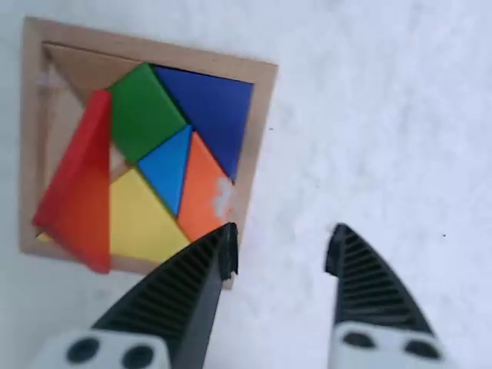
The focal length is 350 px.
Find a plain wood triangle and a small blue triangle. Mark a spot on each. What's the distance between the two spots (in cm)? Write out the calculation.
Plain wood triangle: at (89, 71), depth ≈ 16.3 cm
Small blue triangle: at (163, 165), depth ≈ 17.2 cm
Offset across the image ≈ 5.4 cm
Depth offset = 17.2 - 16.3 = 0.9 cm
Total distance = sqrt(offset across the image^2 + depth offset^2) = sqrt(5.4^2 + 0.9^2) = 5.5 cm
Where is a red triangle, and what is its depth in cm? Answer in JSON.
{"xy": [72, 213], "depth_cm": 14.4}
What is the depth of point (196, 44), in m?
0.17
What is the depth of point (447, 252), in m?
0.19
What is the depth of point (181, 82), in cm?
16.3
